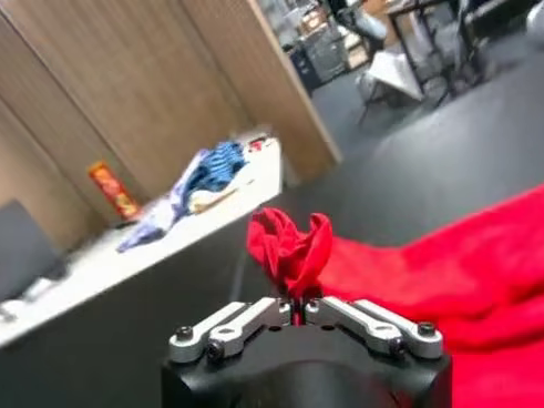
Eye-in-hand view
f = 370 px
**Question:** Could you estimate how far the shirt at pixel column 501, row 277 is from the camera in millimeters? Leave out the unit.
**Answer:** 246

**Question:** How far does the point at column 62, row 352 lie from the point of view of this shot in millimeters? Leave out the unit.
**Answer:** 590

**Question:** Give the depth of the point at column 463, row 184 relative to the camera. Report lengths in millimeters. Leave out the unit.
**Answer:** 367

**Question:** Need the closer of the point at column 2, row 328 and the point at column 144, row 381 to the camera.
**Answer:** point at column 144, row 381

